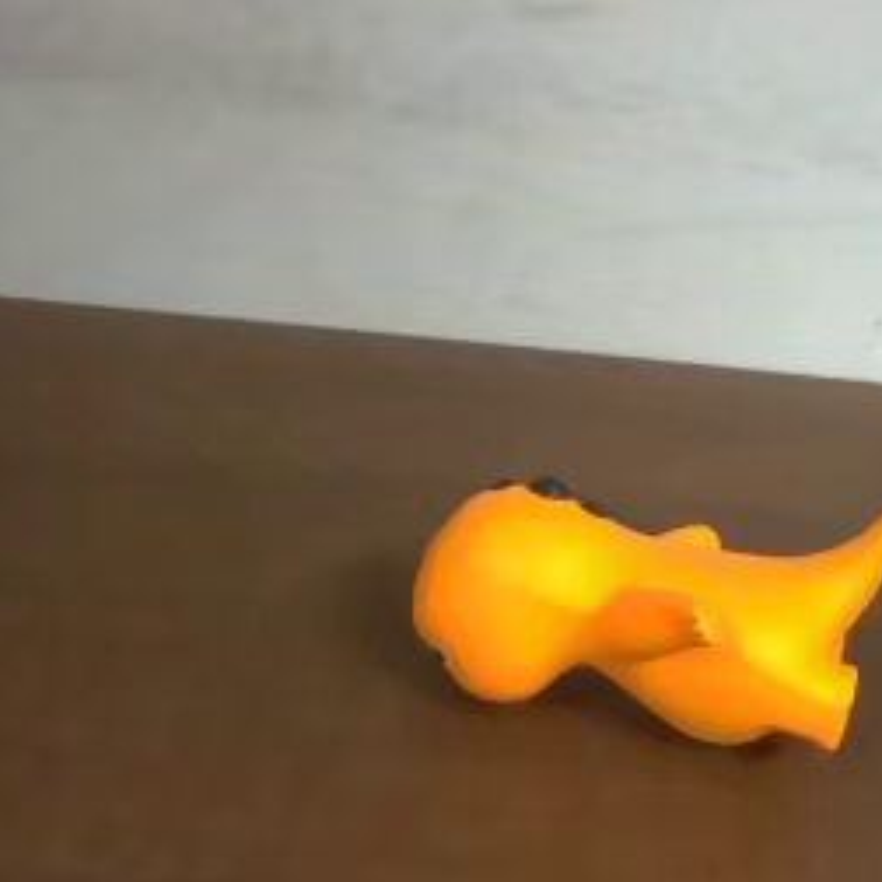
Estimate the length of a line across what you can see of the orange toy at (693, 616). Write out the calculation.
True span ≈ 12.8 cm
Edge pixels: (419, 586), (846, 634)
Span in the image = √((846 - 419)² + (634 - 586)²) = 430 px
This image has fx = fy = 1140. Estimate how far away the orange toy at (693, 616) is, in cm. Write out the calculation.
Depth = focal length · true span / span in the image = 1140 · 12.8 / 430 = 33.9 cm
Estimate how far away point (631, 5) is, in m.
0.528
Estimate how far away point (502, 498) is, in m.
0.343
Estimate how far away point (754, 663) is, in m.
0.324
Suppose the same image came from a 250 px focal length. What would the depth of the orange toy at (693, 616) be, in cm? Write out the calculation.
Depth = focal length · true span / span in the image = 250 · 12.8 / 430 = 7.4 cm
